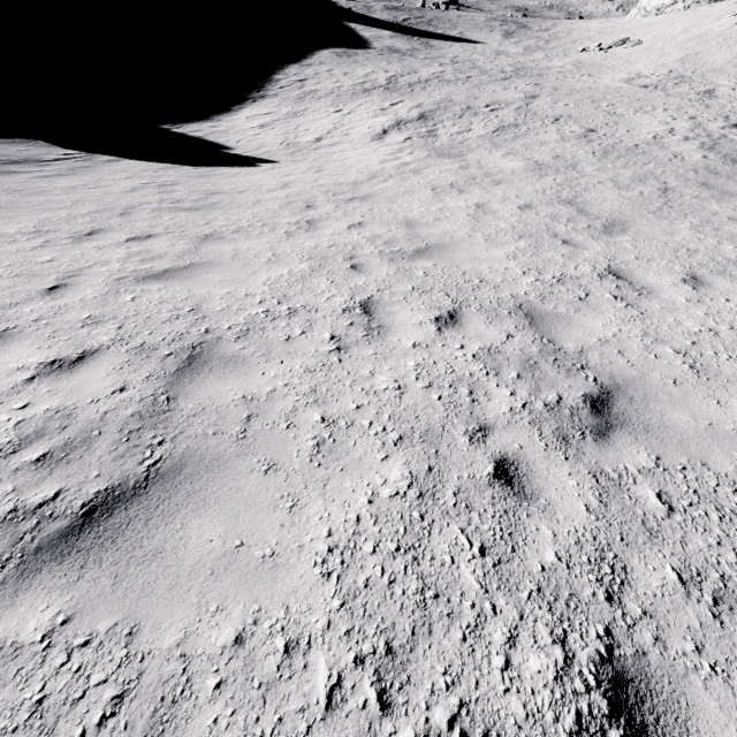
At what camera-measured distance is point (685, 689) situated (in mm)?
1825

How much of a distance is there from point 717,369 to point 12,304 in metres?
8.13

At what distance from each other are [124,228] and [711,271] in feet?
34.3

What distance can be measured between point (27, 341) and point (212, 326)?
1.80m

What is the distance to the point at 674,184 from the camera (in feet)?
32.2

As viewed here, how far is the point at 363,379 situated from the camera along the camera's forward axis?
12.0 ft

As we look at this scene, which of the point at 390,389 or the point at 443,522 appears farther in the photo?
the point at 390,389

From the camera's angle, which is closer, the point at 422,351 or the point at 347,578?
the point at 347,578

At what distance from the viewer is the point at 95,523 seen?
2.32m

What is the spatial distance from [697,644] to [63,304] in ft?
21.2

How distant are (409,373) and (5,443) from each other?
10.9 feet

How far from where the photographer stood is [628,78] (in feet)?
82.8

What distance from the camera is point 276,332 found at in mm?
4324

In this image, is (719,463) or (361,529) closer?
(361,529)

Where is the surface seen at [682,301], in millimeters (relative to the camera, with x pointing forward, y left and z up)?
(5148, -4384, 941)

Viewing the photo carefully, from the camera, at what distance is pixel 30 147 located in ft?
44.7

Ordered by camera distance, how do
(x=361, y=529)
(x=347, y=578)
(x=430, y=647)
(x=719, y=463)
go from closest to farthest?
(x=430, y=647) < (x=347, y=578) < (x=361, y=529) < (x=719, y=463)

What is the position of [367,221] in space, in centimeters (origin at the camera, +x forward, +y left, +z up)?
(809, 1, 322)

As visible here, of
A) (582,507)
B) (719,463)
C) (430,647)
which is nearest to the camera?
(430,647)

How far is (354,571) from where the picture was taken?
220 cm

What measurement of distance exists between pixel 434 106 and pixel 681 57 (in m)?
24.4

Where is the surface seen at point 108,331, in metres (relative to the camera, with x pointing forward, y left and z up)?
(4.09, 2.88, 0.42)

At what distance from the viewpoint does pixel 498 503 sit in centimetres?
259
